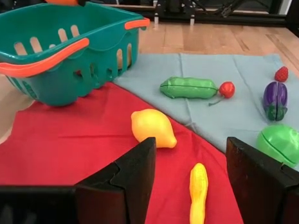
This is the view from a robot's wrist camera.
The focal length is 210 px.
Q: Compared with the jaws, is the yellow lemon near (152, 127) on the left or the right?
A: Left.
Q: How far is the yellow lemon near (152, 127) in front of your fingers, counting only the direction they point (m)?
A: 0.114 m.
